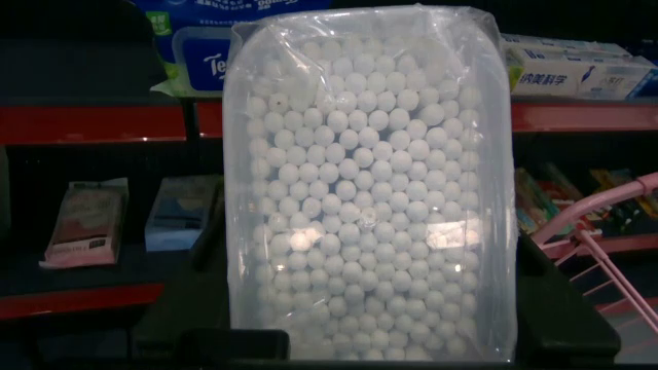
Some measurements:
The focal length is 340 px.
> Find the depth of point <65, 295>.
66.2 centimetres.
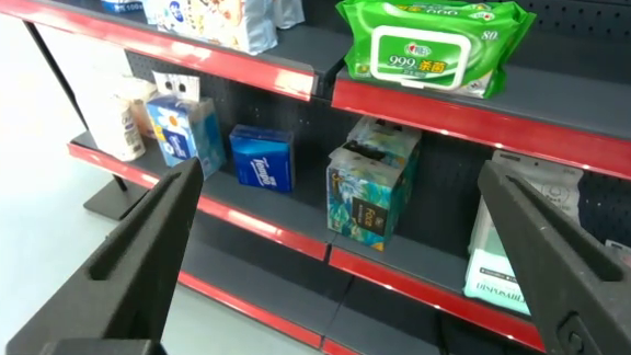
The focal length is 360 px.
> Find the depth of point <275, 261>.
125.0 centimetres.
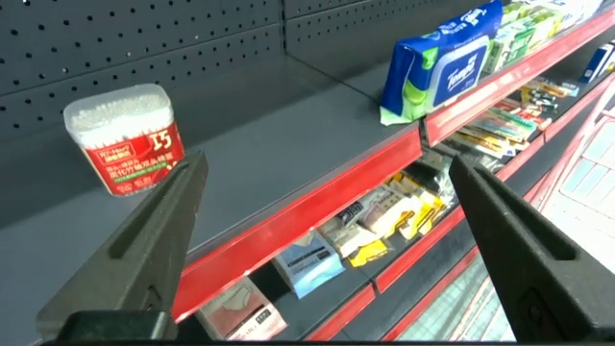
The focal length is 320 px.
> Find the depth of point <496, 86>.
50.0 centimetres.
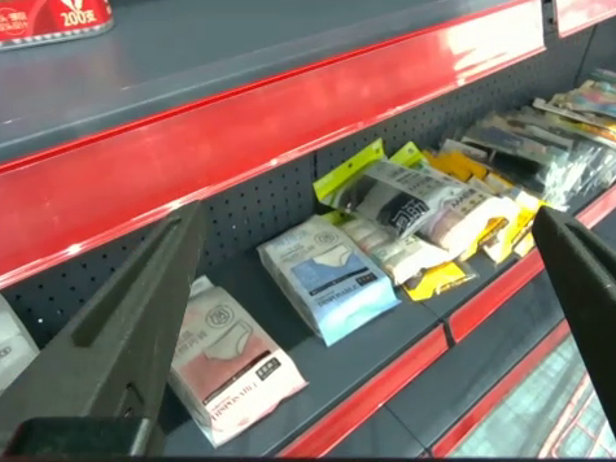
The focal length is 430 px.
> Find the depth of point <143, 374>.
9.1 centimetres.
